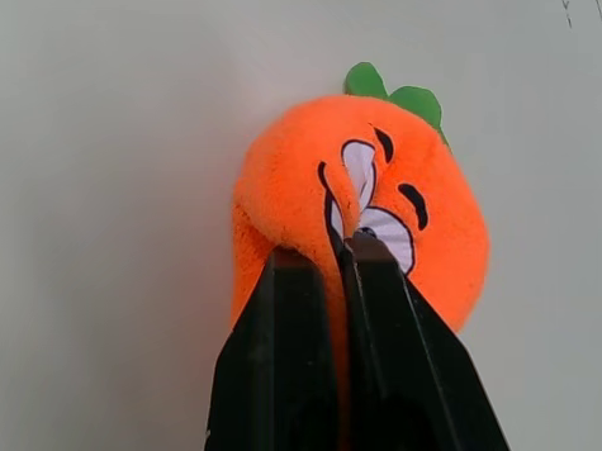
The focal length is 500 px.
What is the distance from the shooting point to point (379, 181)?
110mm

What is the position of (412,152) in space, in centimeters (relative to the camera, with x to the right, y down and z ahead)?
(2.6, -1.7, 11.8)

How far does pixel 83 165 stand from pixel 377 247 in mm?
75

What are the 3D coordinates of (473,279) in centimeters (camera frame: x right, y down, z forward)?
(3.9, 1.2, 11.8)

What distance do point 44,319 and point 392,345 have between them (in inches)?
3.24

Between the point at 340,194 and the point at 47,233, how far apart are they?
0.068m

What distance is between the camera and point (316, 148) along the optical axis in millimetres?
102

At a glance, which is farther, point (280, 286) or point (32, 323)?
point (32, 323)

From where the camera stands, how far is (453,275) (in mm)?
114

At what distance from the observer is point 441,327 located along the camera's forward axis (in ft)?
0.229

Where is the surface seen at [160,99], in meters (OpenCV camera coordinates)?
(-0.036, -0.033, 0.126)

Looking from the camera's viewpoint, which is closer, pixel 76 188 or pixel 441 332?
pixel 441 332

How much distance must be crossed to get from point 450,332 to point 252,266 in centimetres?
4.2

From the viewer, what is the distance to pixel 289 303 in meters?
0.070

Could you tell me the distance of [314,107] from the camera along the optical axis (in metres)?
0.115

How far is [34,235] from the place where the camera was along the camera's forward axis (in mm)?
111

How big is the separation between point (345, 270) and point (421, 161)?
4.8 cm

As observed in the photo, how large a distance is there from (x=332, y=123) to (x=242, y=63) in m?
0.041

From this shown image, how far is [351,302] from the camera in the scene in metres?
0.073

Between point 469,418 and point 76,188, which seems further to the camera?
point 76,188

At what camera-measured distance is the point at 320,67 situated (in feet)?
0.484
